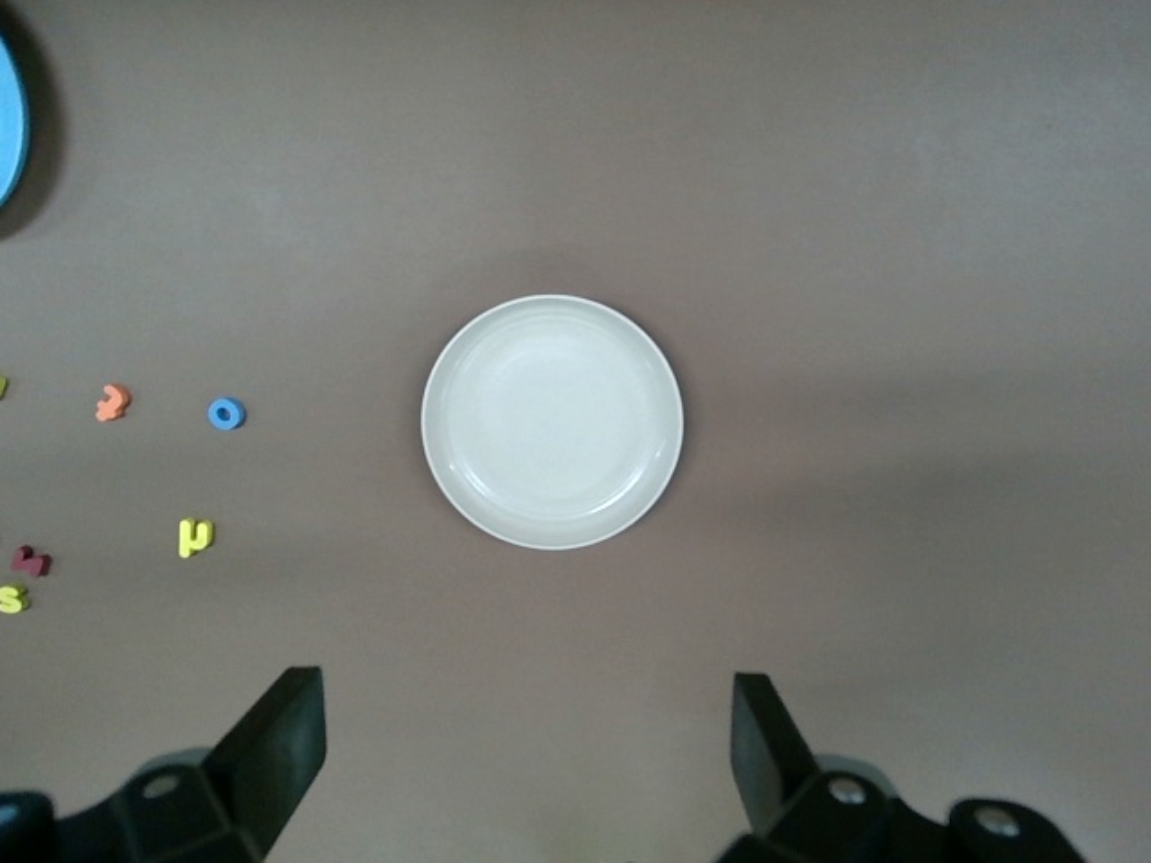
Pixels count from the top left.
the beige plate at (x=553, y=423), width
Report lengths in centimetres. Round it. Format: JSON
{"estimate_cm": 20}
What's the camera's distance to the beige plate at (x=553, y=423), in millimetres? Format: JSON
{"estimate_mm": 548}
